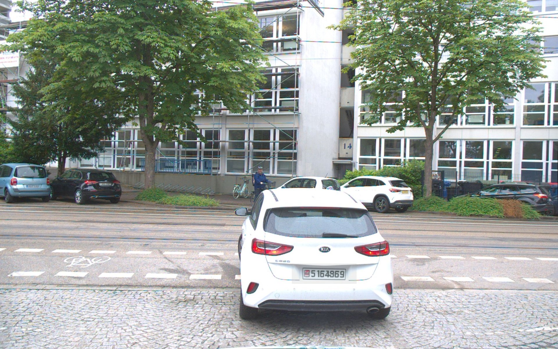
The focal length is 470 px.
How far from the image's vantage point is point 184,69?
2558cm

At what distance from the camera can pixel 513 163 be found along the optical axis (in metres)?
32.5

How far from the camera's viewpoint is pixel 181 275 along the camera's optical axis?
25.0 feet

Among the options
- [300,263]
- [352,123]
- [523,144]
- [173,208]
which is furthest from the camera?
[352,123]

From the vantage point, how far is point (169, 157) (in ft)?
109

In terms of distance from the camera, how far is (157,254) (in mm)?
9077

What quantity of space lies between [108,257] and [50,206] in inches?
468

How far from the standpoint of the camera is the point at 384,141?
34327 mm

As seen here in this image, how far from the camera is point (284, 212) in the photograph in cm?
515

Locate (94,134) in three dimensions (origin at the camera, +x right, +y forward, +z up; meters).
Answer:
(-9.87, 24.48, 1.85)

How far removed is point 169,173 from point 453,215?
1999cm

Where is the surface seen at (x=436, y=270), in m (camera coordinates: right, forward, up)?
(2.73, 8.38, -1.68)

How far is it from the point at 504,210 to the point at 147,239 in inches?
628

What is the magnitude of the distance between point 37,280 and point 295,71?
23.0 metres

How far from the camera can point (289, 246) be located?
4.92 meters

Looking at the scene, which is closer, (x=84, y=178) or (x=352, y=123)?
(x=84, y=178)

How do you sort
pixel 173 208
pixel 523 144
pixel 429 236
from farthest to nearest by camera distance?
1. pixel 523 144
2. pixel 173 208
3. pixel 429 236

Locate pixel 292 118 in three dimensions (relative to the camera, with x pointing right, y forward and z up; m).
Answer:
(0.54, 29.42, 3.18)

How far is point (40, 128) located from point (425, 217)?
19.4 metres

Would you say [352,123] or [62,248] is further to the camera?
[352,123]

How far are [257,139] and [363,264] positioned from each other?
3104 centimetres

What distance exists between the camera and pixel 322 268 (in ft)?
16.1

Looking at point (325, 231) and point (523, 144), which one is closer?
point (325, 231)
